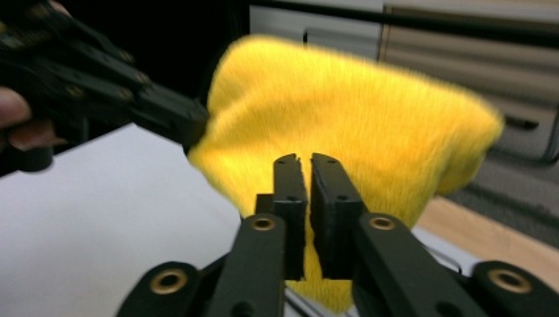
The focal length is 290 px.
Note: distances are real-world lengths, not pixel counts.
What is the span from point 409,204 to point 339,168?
3.6cm

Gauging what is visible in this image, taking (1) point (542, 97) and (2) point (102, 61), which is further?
(1) point (542, 97)

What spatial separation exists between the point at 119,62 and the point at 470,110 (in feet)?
0.630

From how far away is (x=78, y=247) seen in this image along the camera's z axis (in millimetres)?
406

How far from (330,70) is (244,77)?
50mm

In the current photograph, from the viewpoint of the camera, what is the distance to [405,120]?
11.4 cm

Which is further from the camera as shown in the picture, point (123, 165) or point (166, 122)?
point (123, 165)

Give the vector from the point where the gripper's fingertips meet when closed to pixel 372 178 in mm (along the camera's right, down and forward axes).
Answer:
(29, 2, 2)

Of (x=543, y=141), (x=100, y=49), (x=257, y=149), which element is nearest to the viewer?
(x=257, y=149)

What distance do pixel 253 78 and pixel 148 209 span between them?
38.0 cm

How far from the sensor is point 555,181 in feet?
4.251

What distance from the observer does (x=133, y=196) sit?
48.3 centimetres

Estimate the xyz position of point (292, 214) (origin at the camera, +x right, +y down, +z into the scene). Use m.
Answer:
(0.003, 0.015, 0.075)

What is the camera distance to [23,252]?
40.3cm

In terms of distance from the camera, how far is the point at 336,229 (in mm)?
74

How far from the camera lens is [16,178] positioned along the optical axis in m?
0.535

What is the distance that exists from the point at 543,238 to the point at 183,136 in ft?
4.756

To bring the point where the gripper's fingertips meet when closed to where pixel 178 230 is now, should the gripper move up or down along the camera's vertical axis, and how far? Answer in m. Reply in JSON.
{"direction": "down", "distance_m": 0.100}

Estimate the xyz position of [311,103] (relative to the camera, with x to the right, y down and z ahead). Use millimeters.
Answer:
(16, -26, 137)

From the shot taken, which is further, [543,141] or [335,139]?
[543,141]

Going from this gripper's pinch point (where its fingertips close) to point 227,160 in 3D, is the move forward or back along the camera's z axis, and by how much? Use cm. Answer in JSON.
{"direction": "forward", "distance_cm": 5.1}

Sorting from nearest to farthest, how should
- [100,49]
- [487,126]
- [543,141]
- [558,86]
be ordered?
[487,126]
[100,49]
[558,86]
[543,141]

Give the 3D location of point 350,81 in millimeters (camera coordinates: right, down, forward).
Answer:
(32, -35, 129)

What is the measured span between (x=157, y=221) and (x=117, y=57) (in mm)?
312

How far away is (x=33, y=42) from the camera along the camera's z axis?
5.98 inches

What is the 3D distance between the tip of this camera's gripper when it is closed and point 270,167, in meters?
0.036

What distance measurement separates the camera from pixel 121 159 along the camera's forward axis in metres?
0.568
